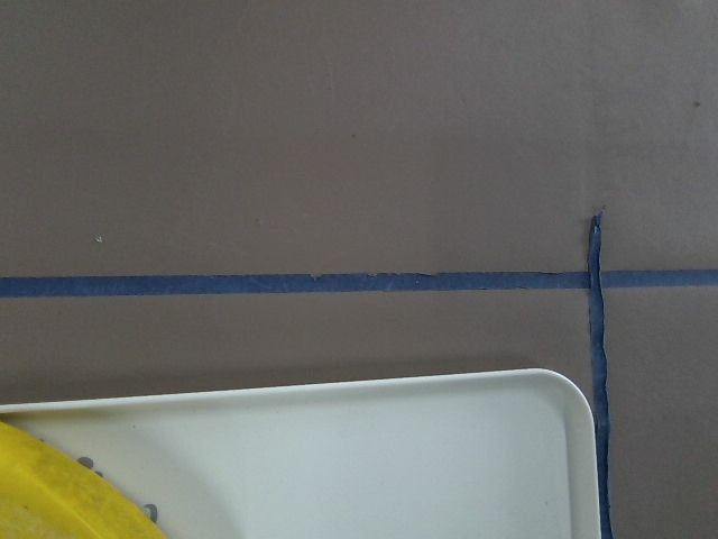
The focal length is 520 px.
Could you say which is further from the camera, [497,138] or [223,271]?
[497,138]

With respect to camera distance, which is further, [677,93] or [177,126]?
[677,93]

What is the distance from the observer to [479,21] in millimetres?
308

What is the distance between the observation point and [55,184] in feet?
0.862

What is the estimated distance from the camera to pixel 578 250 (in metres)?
0.309

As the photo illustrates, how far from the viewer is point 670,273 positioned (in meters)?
0.319

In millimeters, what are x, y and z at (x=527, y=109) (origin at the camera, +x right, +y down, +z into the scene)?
(100, -97, 309)

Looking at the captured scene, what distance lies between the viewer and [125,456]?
25.8 centimetres

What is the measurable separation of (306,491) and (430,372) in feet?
0.297

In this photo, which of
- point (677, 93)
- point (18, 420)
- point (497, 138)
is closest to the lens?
point (18, 420)

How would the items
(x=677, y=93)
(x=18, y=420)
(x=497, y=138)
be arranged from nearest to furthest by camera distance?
1. (x=18, y=420)
2. (x=497, y=138)
3. (x=677, y=93)

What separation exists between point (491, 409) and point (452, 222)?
107 mm

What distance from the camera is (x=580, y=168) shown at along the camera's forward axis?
0.313 metres

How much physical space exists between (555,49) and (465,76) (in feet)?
0.203

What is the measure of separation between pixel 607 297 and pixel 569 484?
11.1 centimetres

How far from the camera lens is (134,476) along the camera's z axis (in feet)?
0.846

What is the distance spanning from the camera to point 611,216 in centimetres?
31.5

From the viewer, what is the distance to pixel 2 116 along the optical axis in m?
0.260

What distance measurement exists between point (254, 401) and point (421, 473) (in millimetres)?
98

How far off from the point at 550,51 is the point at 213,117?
0.664ft

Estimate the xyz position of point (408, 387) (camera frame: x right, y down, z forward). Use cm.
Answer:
(2.7, 6.3, 28.3)

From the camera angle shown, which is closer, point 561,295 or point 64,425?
point 64,425

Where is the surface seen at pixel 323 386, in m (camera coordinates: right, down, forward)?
(-0.019, 0.060, 0.273)
